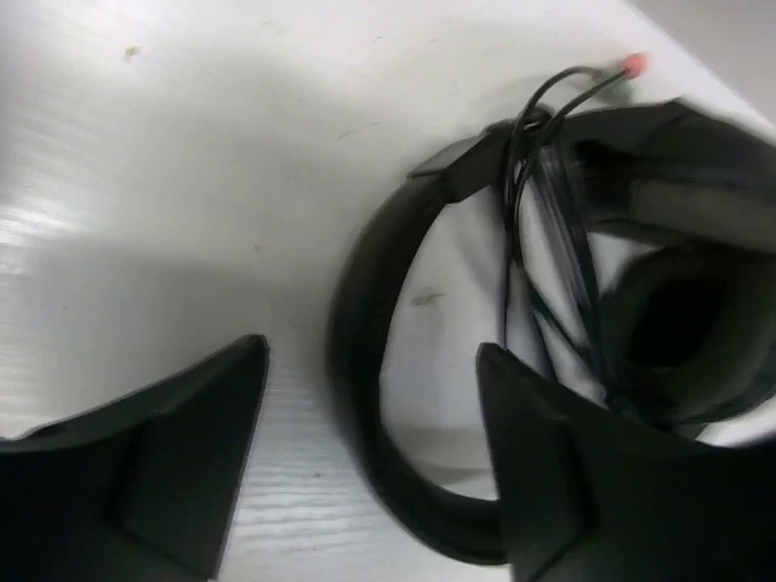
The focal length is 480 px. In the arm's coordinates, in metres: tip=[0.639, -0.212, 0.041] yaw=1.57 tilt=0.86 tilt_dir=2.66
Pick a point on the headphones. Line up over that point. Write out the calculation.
Headphones: at (667, 176)
Spot straight below the gripper: (368, 348)
Error right in the picture ≈ 0.084 m
Error up in the picture ≈ 0.055 m
Picture right, in the arm's axes = (cos(yaw), sin(yaw)) = (cos(1.57), sin(1.57)) = (0.001, 1.000)
Picture up, in the arm's axes = (-sin(yaw), cos(yaw)) = (-1.000, 0.001)
Move = error right × picture right + error up × picture up = 0.084 × (0.001, 1.000) + 0.055 × (-1.000, 0.001) = (-0.055, 0.084) m
Goal = tip + move = (0.639, -0.212) + (-0.055, 0.084) = (0.584, -0.128) m
Length of the move = √((-0.055)² + 0.084²) = 0.100 m
Lined up to begin with (within 0.02 m)? 0.100 ≥ 0.02, so no
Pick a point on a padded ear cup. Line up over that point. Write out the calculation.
Padded ear cup: at (691, 309)
Spot straight below the gripper: (368, 348)
Error right in the picture ≈ 0.119 m
Error up in the picture ≈ 0.009 m
Picture right, in the arm's axes = (cos(yaw), sin(yaw)) = (cos(1.57), sin(1.57)) = (0.001, 1.000)
Picture up, in the arm's axes = (-sin(yaw), cos(yaw)) = (-1.000, 0.001)
Move = error right × picture right + error up × picture up = 0.119 × (0.001, 1.000) + 0.009 × (-1.000, 0.001) = (-0.009, 0.119) m
Goal = tip + move = (0.639, -0.212) + (-0.009, 0.119) = (0.630, -0.093) m
Length of the move = √((-0.009)² + 0.119²) = 0.119 m
Lined up to begin with (within 0.02 m)? 0.119 ≥ 0.02, so no
